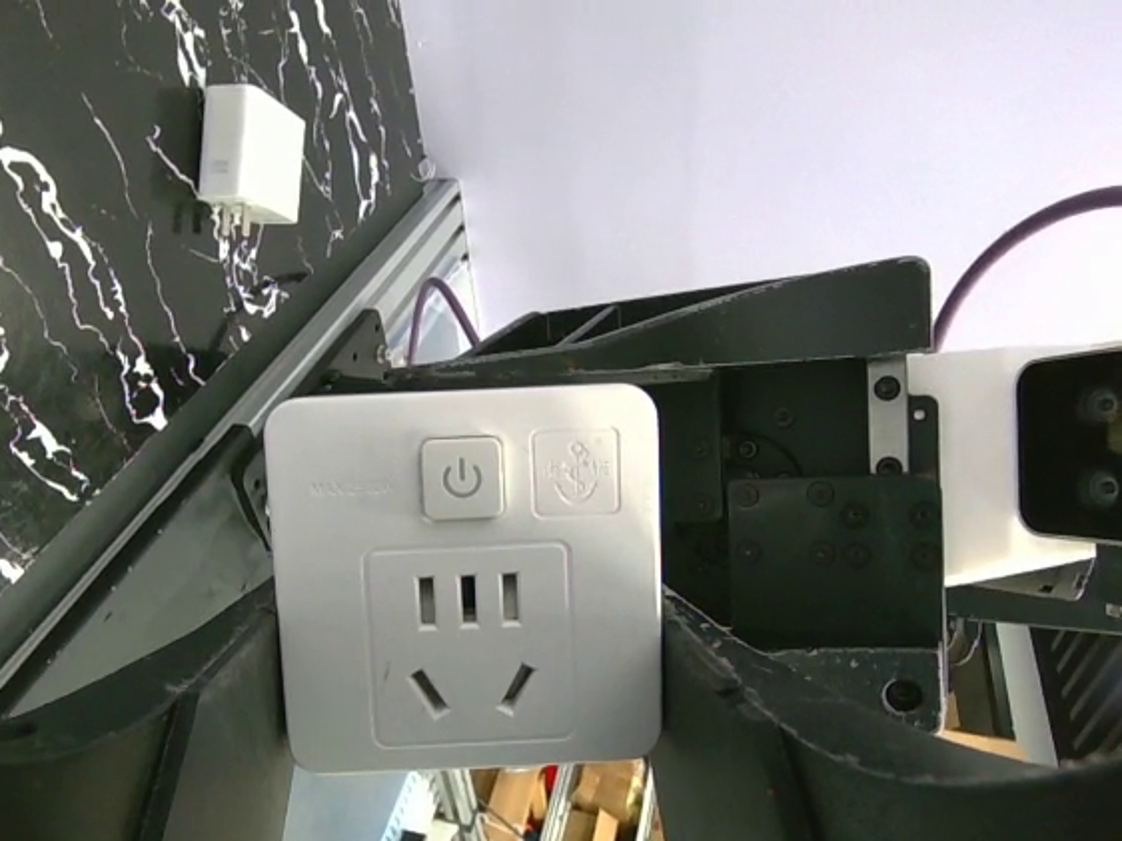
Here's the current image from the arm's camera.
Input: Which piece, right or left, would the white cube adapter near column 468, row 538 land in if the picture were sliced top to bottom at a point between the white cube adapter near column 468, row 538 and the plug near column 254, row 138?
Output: Right.
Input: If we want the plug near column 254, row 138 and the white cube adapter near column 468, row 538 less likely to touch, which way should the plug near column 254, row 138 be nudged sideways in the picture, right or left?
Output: Left.
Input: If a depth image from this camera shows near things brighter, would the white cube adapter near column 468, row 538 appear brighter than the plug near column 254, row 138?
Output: Yes.
